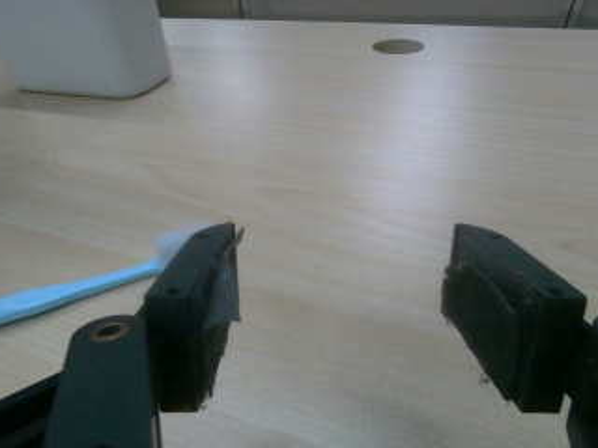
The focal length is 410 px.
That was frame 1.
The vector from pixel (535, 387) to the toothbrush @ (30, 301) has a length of one hundred seventy-nine millimetres.
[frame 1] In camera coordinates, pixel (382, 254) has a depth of one hundred eighty millimetres.
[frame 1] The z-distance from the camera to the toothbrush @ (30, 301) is one hundred sixty-seven millimetres.
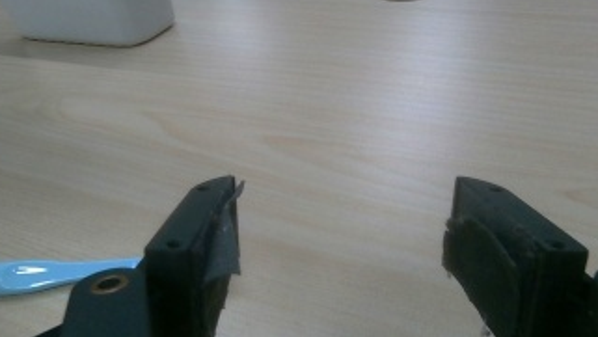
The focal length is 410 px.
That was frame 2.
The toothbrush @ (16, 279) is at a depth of one hundred fifty-six millimetres.
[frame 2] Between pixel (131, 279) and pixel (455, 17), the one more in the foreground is pixel (131, 279).
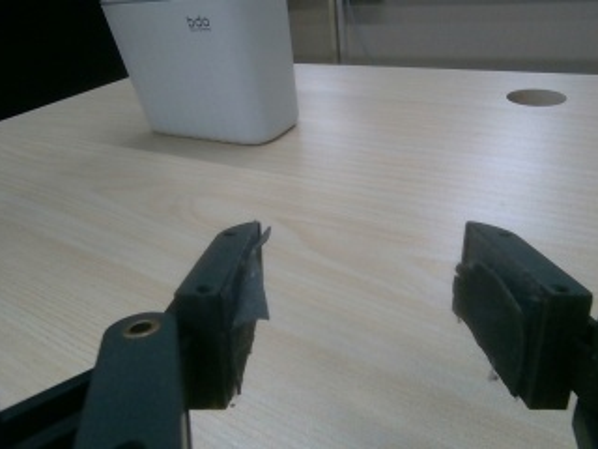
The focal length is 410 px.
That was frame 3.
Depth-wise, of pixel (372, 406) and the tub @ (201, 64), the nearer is pixel (372, 406).
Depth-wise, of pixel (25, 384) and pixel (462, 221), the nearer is pixel (25, 384).
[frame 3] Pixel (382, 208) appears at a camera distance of two hundred thirty-eight millimetres.
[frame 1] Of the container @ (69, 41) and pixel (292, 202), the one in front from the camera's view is pixel (292, 202).
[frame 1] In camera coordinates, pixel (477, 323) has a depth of eighty-five millimetres.
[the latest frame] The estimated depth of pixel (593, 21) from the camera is one thousand one hundred eighty-three millimetres.
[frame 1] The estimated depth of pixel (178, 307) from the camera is sixty-six millimetres.
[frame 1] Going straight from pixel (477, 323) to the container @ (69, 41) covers three hundred forty-seven millimetres.
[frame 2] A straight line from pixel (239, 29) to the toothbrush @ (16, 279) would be two hundred sixty-three millimetres long.
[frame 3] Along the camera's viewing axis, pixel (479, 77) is four hundred twenty millimetres out.
